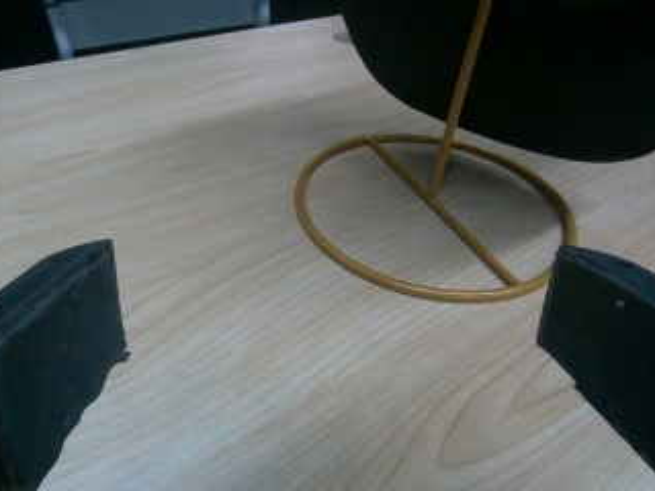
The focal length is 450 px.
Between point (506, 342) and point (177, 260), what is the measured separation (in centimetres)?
15.9

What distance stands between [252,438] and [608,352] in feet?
0.39

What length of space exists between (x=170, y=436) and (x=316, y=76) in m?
0.35

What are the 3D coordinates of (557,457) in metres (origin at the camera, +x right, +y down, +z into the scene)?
(0.080, 0.075, 0.163)

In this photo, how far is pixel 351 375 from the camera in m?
0.18

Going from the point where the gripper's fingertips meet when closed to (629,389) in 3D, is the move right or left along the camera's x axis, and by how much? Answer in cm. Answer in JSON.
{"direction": "right", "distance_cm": 4.9}

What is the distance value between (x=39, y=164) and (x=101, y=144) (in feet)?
0.14

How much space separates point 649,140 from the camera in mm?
221

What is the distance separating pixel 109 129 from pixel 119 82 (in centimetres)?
9.5

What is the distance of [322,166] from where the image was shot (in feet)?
0.97

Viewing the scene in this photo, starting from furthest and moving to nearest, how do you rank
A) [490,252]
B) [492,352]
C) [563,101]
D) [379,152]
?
[379,152], [490,252], [563,101], [492,352]

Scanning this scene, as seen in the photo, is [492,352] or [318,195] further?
[318,195]

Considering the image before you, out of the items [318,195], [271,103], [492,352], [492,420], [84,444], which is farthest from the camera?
[271,103]

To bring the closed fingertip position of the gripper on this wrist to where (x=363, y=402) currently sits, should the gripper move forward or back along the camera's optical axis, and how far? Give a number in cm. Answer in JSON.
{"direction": "forward", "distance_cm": 5.8}

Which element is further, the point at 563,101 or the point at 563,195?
the point at 563,195

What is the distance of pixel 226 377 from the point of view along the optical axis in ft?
0.57

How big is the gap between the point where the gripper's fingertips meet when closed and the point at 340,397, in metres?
0.08

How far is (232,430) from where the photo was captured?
0.16m

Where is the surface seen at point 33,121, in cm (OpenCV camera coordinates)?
(-22.7, -9.6, 32.4)

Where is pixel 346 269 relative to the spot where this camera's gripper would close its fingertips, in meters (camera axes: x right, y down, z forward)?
(0.010, 0.004, 0.110)

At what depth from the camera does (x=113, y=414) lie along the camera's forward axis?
15.8cm

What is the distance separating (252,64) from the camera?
17.06 inches

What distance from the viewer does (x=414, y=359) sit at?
18.8 centimetres

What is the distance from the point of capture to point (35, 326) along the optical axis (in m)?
0.06

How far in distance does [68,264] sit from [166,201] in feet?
0.64

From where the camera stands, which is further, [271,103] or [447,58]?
[271,103]

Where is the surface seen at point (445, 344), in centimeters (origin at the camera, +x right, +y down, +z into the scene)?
(5.0, 4.3, 19.5)
